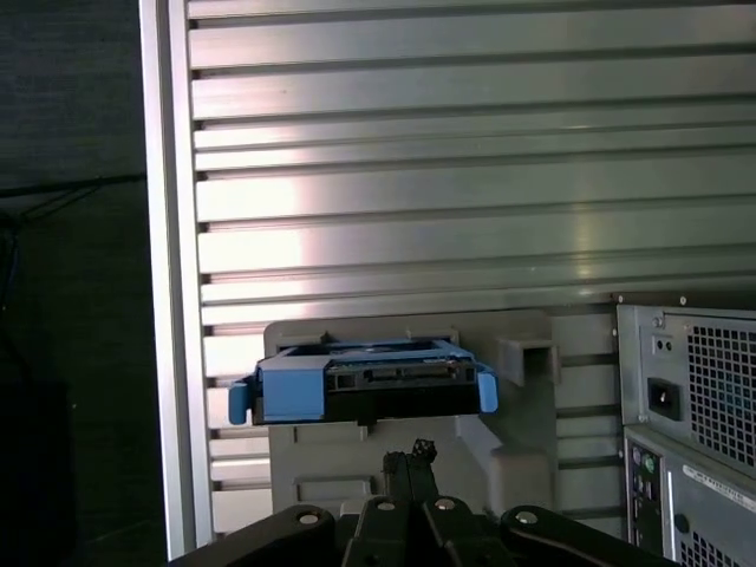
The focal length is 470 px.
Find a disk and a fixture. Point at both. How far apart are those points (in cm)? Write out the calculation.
Disk: at (367, 383), depth ≈ 20.4 cm
Fixture: at (519, 471), depth ≈ 21.4 cm
Difference in the image plane ≈ 8.2 cm
Depth difference = 21.4 - 20.4 = 1.0 cm
Total distance = √(difference in the image plane² + depth difference²) = √(8.2² + 1.0²) = 8.3 cm
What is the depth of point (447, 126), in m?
0.361
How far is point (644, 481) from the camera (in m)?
0.326
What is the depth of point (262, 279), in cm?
35.9
